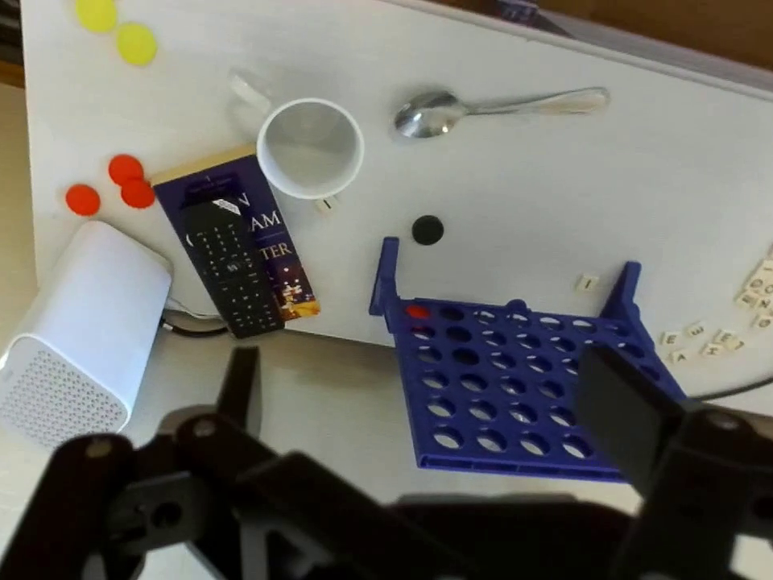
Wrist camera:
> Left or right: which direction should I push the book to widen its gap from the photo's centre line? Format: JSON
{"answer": "left"}
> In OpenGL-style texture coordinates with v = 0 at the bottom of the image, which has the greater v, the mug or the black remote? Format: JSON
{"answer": "the mug"}
